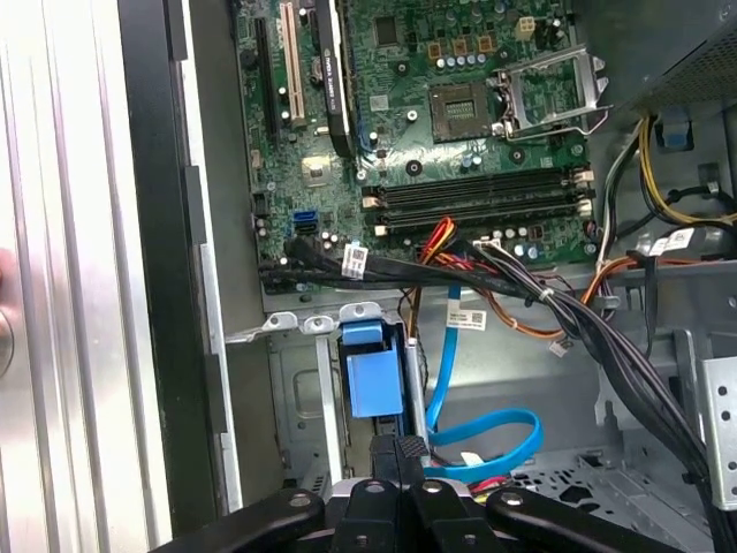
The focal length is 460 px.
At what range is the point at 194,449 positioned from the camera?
0.578 feet

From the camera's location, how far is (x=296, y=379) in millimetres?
347

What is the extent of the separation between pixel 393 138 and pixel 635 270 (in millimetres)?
183

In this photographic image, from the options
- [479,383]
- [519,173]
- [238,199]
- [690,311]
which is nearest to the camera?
[690,311]

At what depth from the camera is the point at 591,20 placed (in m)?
0.313

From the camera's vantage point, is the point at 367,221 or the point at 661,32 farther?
the point at 367,221

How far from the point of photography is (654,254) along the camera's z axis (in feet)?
0.839

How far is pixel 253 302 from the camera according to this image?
306mm

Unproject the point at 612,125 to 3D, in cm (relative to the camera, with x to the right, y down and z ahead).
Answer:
(17.6, -11.2, 32.4)

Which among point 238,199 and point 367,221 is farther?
point 367,221

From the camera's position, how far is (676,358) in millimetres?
326

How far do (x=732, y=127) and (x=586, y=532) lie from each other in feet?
1.186

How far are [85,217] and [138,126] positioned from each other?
22.5 centimetres

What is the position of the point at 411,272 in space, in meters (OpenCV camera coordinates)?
(0.026, -0.005, 0.260)

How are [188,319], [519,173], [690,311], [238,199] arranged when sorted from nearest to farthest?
[188,319] → [690,311] → [238,199] → [519,173]

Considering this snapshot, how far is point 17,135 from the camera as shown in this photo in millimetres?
363

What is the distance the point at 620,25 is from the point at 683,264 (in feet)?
0.516

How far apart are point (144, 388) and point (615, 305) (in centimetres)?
34.8

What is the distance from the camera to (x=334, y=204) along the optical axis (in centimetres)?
33.4

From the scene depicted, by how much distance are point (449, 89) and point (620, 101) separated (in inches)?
4.46

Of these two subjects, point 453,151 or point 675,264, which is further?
point 453,151

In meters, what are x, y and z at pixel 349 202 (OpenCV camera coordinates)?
(-0.012, -0.058, 0.334)

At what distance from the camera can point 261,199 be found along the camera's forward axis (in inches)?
13.06
